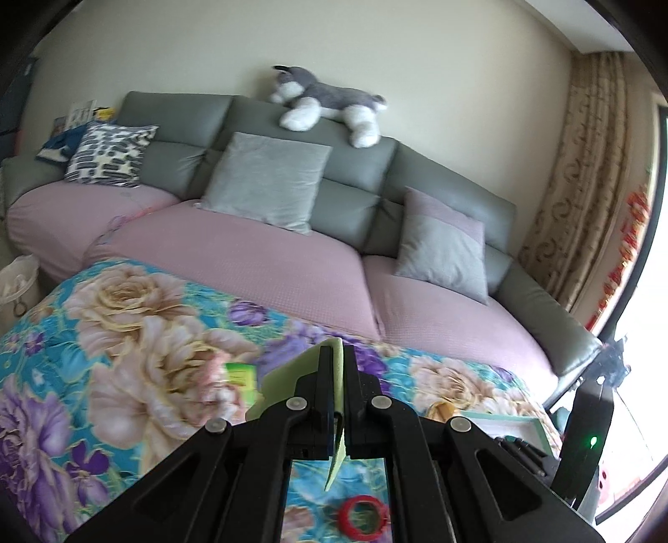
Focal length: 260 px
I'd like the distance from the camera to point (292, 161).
834 mm
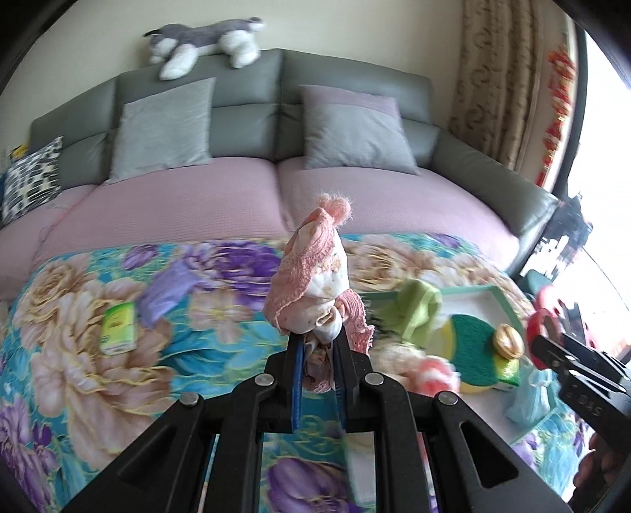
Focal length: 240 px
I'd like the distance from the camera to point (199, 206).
472 mm
